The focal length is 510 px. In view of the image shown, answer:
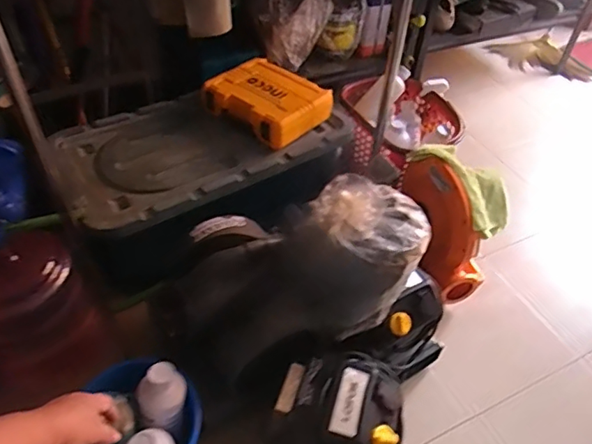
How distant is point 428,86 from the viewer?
1793mm

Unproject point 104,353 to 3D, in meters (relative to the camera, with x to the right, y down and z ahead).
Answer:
(-0.543, 0.373, 1.449)

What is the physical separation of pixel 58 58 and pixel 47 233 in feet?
1.958

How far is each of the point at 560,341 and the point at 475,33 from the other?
4.094 feet

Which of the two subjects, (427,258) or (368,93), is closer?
(427,258)

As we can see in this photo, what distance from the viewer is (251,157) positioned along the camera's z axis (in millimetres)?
1382

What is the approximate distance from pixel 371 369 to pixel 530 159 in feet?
6.349

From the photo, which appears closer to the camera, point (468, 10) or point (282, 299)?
point (282, 299)

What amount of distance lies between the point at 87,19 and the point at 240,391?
3.819ft

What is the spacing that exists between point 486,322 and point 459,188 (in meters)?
0.476

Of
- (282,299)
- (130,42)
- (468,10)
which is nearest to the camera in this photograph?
(282,299)

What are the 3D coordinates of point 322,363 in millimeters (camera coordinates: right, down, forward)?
(58, 311, 1134)

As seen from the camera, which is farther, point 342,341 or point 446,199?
point 446,199

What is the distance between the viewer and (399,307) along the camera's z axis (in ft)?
3.817

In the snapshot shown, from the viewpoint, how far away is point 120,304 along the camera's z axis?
147.9 cm

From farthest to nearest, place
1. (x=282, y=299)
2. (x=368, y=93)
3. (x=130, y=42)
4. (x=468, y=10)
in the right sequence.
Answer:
(x=468, y=10)
(x=368, y=93)
(x=130, y=42)
(x=282, y=299)

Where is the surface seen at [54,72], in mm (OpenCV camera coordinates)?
(-707, -436, 1458)

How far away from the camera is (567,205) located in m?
2.499

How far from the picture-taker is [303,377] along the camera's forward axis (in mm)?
1113

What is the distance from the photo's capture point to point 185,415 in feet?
3.390

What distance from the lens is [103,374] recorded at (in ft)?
3.583

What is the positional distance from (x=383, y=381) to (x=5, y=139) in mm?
1148

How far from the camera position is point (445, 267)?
1413 mm
